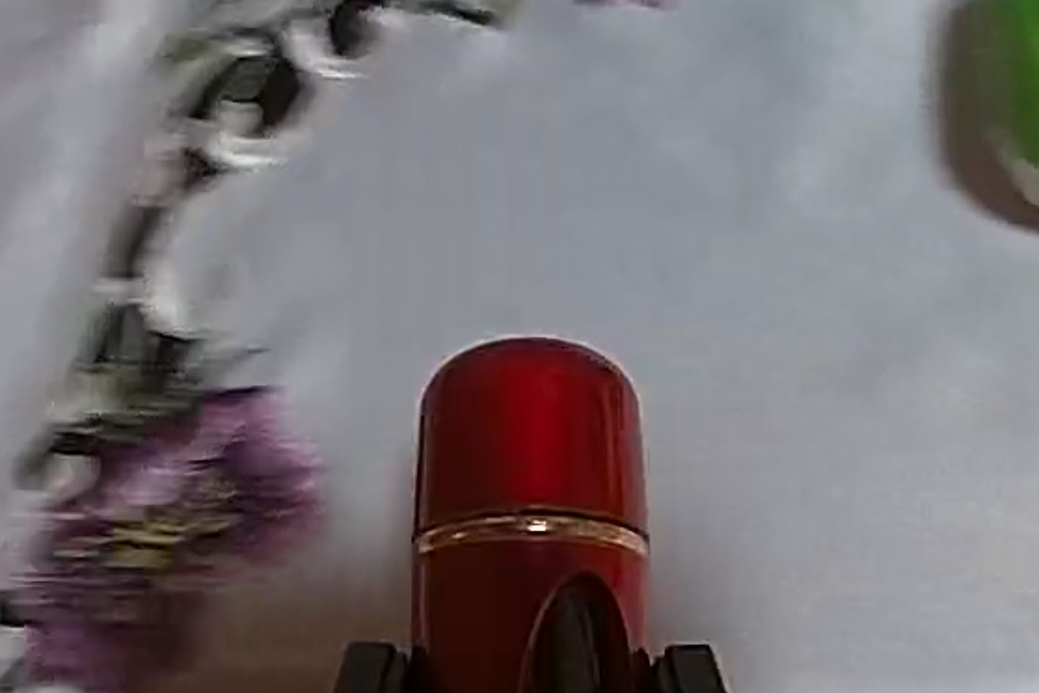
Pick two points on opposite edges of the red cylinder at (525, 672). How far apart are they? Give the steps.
Real span ≈ 2.2 cm
Edges: (417, 673), (640, 671)
Span in the image = sqrt((640 - 417)^2 + (673 - 671)^2) = 223 px
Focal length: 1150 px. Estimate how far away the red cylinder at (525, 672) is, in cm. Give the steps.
Distance from the camera = focal length * real span / span in the image = 1150 * 2.2 / 223 = 11.3 cm
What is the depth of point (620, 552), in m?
0.12
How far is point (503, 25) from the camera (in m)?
0.23
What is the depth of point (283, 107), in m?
0.23
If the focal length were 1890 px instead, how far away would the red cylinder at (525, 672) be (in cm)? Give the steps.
Distance from the camera = focal length * real span / span in the image = 1890 * 2.2 / 223 = 18.6 cm
